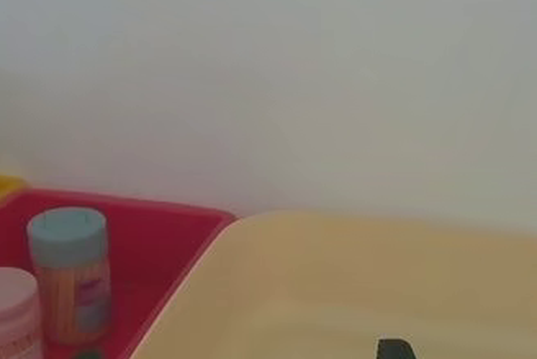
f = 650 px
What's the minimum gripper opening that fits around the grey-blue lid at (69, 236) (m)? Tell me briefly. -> The grey-blue lid at (69, 236) is roughly 0.047 m across.
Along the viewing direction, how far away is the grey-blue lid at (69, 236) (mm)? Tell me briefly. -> The z-distance from the camera to the grey-blue lid at (69, 236) is 388 mm.
